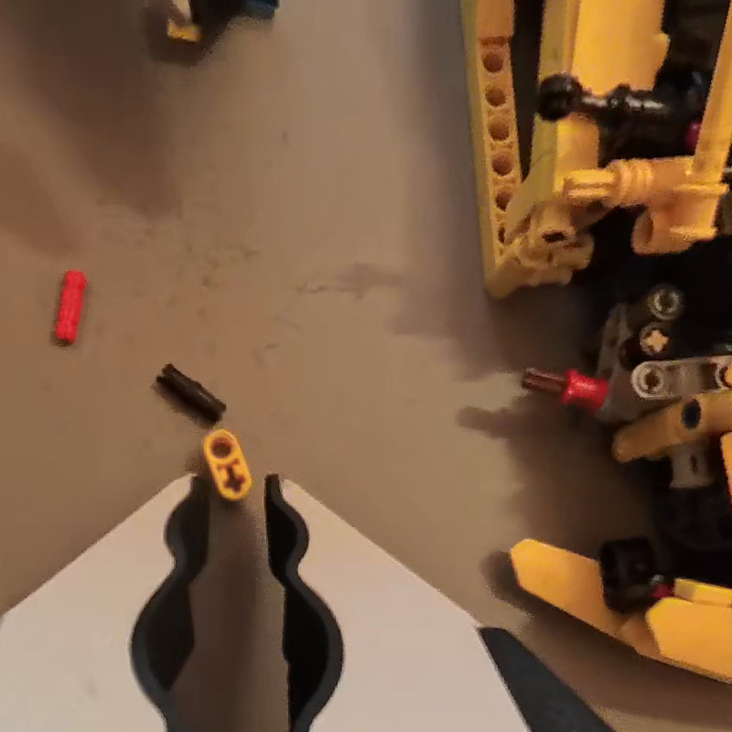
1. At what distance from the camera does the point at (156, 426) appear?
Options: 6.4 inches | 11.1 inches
6.4 inches
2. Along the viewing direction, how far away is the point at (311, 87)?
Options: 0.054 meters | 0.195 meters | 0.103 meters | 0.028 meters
0.195 meters
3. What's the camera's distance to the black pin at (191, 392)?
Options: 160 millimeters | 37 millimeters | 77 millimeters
160 millimeters
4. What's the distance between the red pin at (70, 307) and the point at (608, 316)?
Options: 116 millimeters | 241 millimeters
116 millimeters
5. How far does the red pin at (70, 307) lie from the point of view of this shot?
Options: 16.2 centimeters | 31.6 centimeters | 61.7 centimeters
16.2 centimeters
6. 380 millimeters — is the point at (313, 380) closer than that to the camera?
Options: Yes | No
Yes
